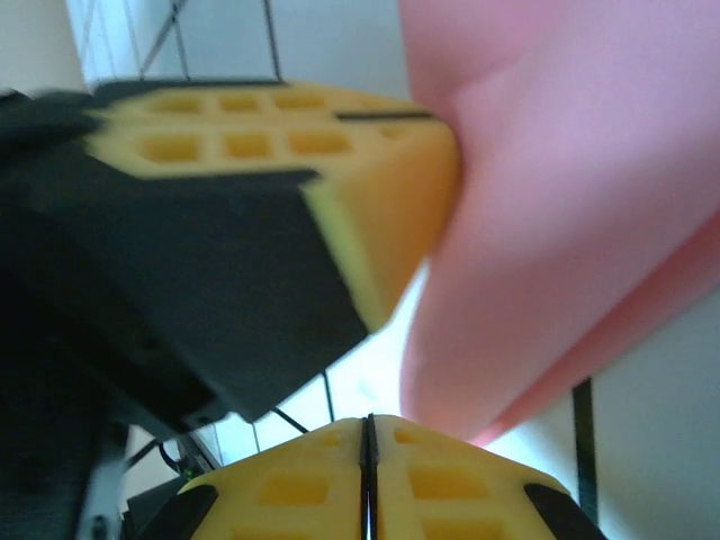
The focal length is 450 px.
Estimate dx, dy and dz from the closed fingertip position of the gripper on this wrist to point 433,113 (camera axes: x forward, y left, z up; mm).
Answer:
(3, -14, 70)

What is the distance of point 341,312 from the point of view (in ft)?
0.261

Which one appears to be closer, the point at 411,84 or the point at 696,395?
the point at 696,395

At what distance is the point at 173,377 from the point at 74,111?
0.054m

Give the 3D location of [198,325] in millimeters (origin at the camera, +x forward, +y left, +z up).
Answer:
(71, 26, -8)

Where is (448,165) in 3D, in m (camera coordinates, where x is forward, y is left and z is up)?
(0.090, -0.018, 0.022)

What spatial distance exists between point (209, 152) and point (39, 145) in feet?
0.094

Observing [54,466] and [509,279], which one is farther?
[509,279]

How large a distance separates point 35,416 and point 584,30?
10.1 cm

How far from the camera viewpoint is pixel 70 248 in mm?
61

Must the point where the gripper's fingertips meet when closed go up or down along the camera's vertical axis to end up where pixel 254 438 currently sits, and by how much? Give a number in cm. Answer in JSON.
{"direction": "down", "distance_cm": 6.2}

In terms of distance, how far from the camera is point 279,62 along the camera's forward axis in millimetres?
146

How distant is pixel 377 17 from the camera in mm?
105

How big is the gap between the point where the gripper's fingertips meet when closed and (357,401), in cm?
5.9

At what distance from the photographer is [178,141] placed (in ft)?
0.249

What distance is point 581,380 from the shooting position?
0.264ft

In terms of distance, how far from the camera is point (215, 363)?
77 millimetres

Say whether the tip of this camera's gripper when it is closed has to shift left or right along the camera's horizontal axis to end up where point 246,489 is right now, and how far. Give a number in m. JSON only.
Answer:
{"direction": "left", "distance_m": 0.018}

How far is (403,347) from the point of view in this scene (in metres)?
0.124

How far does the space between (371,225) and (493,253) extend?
31 millimetres

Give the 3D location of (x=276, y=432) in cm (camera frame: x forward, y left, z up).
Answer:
(22.9, 4.3, -8.2)

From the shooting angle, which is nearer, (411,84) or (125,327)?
(125,327)

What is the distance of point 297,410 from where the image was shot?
19.7 centimetres

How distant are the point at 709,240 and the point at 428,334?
64 mm
